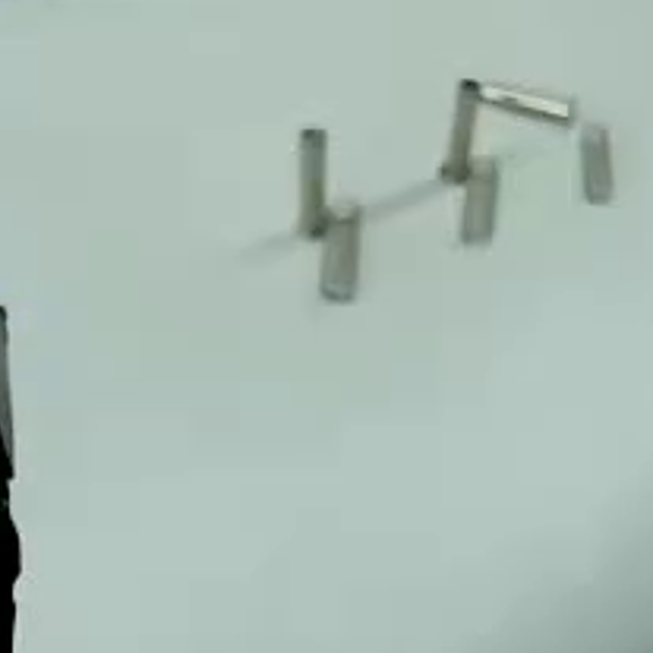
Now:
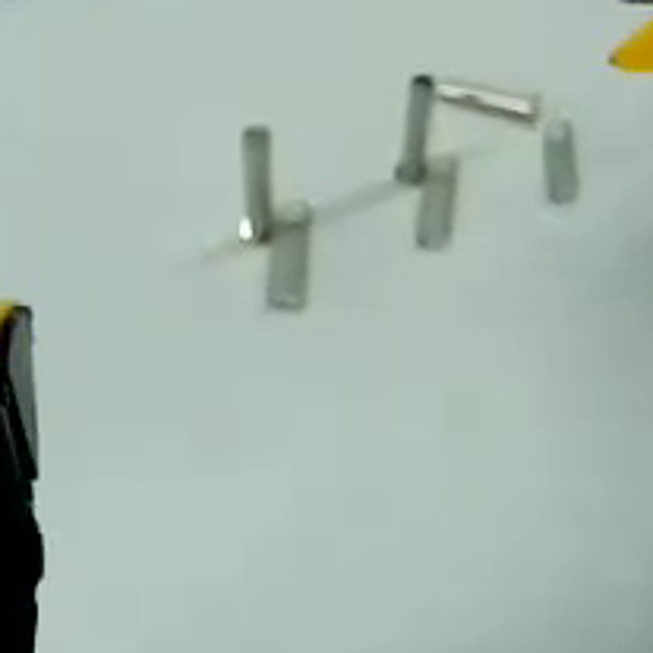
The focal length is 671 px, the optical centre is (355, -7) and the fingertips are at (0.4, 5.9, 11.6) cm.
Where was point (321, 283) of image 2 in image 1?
[369, 277]
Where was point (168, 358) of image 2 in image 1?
[218, 348]
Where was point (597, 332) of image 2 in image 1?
[629, 327]
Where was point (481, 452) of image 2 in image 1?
[517, 440]
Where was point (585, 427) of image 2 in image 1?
[615, 419]
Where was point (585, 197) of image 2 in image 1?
[619, 196]
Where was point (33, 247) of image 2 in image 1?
[81, 242]
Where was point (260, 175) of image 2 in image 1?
[315, 173]
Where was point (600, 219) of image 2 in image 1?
[634, 217]
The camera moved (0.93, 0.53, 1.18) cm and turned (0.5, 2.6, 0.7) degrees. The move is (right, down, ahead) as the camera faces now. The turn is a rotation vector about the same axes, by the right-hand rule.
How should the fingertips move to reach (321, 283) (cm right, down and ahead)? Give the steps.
In image 1: (369, 277)
Lens distortion: too large to triangulate
Depth ≈ 26.5 cm
Right of the camera ≈ -1.4 cm
Down from the camera ≈ 12.3 cm
From the fingertips = (right, down, depth) − fingertips = (-1.4, 12.3, 26.5) − (0.4, 5.9, 11.6) = (-1.8, 6.4, 14.9) cm
Between the fingers? no
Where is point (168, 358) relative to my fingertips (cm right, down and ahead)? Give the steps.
In image 1: (218, 348)
Lens distortion: too large to triangulate
Depth ≈ 22.2 cm
Right of the camera ≈ -7.1 cm
Down from the camera ≈ 14.0 cm
From the fingertips = (right, down, depth) − fingertips = (-7.1, 14.0, 22.2) − (0.4, 5.9, 11.6) = (-7.5, 8.1, 10.6) cm
Between the fingers? no
